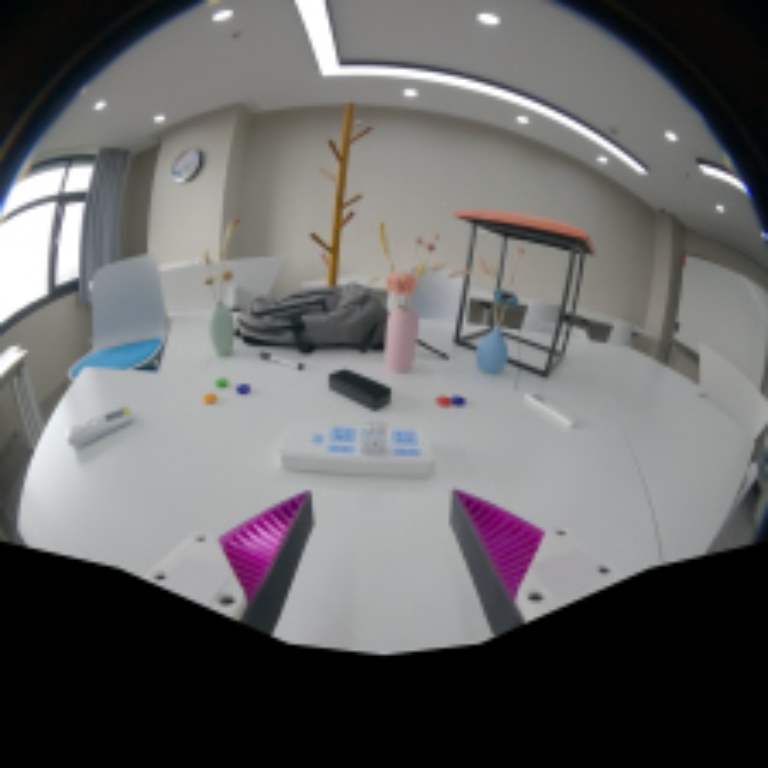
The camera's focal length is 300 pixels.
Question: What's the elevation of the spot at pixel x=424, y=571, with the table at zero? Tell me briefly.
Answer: Its height is 0 inches.

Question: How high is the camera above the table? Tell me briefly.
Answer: It's 11 inches up.

